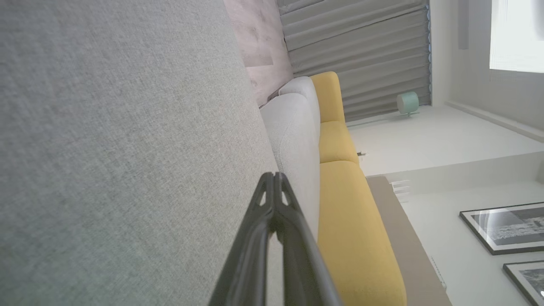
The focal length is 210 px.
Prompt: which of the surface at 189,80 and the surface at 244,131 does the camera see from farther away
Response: the surface at 244,131

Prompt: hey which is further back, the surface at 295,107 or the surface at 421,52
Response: the surface at 421,52

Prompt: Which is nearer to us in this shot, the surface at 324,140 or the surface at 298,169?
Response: the surface at 298,169

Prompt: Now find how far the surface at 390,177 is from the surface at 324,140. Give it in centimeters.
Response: 71.1 cm

